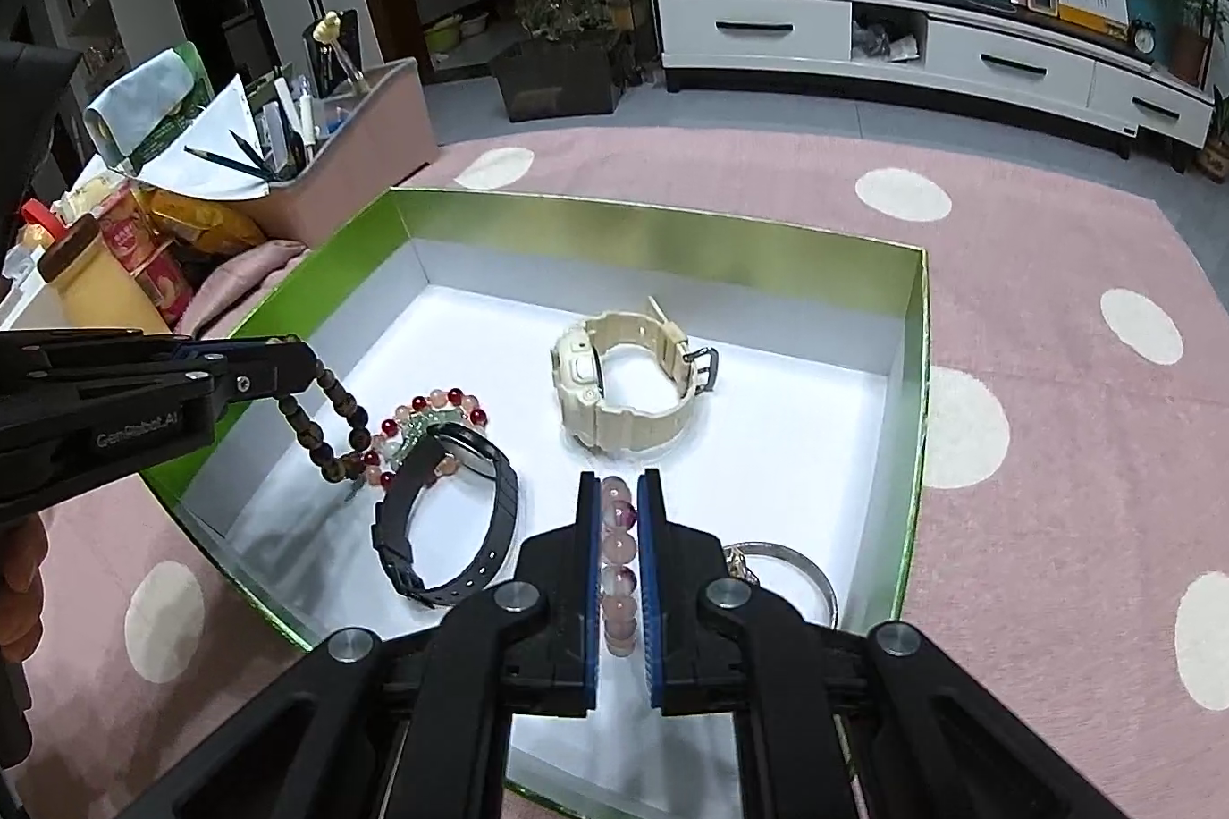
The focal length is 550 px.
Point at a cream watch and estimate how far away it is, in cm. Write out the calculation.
Location: (602, 426)
Edge pixels: (560, 402), (717, 351)
Size in pixels = √((717 - 560)² + (402 - 351)²) = 165 px
True size ≈ 6.9 cm
Distance = focal length · true size / size in pixels = 550 · 6.9 / 165 = 23.0 cm
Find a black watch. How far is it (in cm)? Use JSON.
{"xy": [458, 443], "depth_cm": 20.7}
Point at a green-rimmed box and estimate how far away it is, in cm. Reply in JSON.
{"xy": [439, 289], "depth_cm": 32.4}
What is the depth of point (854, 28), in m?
1.37
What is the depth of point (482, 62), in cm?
242.9
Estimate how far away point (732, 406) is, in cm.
23.6
